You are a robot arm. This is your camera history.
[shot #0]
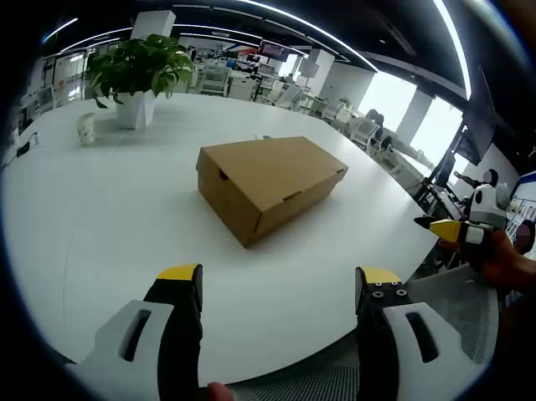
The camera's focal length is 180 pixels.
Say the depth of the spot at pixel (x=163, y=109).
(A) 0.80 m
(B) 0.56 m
B
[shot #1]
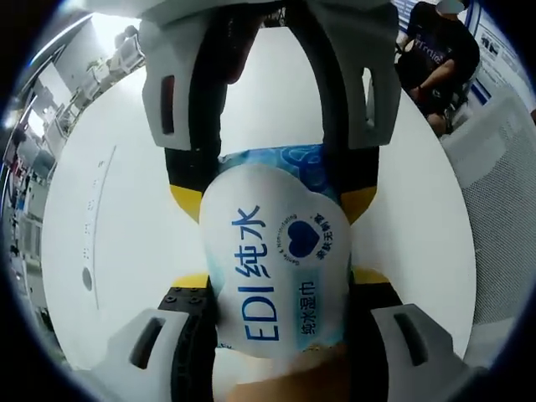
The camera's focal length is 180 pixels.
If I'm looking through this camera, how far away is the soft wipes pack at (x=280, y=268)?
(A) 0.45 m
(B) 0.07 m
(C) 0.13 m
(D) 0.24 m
B
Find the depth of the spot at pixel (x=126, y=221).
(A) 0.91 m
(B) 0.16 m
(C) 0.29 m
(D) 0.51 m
B
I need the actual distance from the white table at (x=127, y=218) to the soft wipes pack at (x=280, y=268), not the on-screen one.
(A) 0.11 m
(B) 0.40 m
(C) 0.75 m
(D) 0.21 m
D
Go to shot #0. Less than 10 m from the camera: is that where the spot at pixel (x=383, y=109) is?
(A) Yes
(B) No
A
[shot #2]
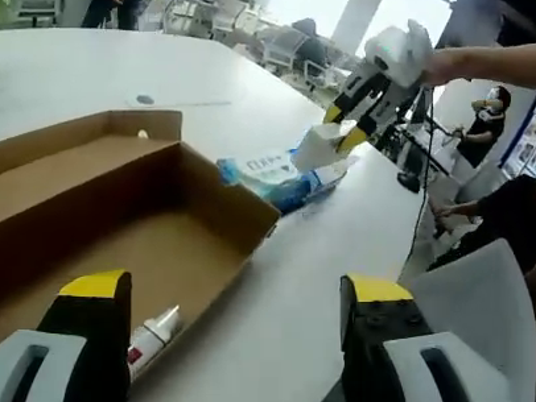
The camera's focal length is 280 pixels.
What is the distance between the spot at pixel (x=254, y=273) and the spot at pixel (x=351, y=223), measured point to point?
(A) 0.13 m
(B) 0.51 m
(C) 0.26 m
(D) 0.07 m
C
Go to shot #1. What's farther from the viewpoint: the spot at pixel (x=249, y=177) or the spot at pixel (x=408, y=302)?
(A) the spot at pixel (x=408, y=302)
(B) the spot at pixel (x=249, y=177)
A
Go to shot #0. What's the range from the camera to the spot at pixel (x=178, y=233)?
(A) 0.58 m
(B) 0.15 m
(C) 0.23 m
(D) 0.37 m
C
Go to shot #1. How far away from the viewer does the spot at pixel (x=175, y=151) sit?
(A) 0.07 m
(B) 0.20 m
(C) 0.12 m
A
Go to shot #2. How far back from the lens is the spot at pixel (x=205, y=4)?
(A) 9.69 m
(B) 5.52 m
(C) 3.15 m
C
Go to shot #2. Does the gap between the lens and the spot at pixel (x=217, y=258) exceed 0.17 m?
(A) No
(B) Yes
B
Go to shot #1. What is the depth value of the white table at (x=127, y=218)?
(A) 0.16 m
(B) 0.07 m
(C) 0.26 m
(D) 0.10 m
A
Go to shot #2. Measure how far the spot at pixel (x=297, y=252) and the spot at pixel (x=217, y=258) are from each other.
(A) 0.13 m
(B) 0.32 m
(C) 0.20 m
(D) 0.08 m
A
